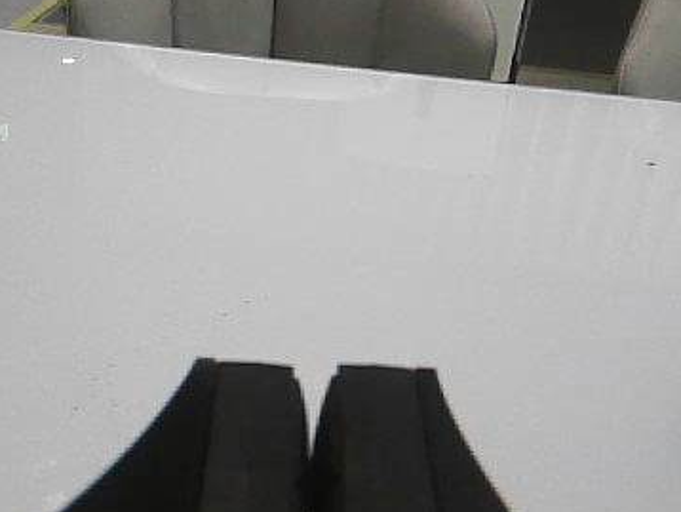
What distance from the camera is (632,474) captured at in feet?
1.31

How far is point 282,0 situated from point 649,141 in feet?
1.74

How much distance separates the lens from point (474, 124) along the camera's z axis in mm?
780

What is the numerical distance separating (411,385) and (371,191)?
0.52 metres

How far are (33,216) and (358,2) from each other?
0.68m

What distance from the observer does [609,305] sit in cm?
52.7

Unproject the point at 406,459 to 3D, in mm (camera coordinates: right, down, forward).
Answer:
(7, 21, 96)

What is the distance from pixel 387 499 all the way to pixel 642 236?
0.56 metres

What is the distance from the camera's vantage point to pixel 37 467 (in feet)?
1.18

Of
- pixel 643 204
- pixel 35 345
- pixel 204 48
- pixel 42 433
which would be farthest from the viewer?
pixel 204 48

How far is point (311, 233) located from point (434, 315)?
0.11 m

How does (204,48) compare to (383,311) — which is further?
(204,48)

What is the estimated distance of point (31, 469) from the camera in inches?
14.12

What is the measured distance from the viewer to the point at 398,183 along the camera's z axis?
0.65 metres

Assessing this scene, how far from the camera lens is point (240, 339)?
45.3cm

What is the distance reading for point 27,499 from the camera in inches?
13.56

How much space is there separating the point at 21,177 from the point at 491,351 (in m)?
0.32

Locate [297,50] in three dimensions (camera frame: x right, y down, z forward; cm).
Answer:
(-5.3, -25.6, 115.1)

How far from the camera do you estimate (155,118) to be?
0.70 m

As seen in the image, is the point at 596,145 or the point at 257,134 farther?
the point at 596,145

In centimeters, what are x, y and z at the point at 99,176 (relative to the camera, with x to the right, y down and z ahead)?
(-15.7, -5.2, 60.3)

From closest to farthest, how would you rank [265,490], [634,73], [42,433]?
[265,490] < [42,433] < [634,73]

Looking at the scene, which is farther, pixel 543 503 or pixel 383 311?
pixel 383 311
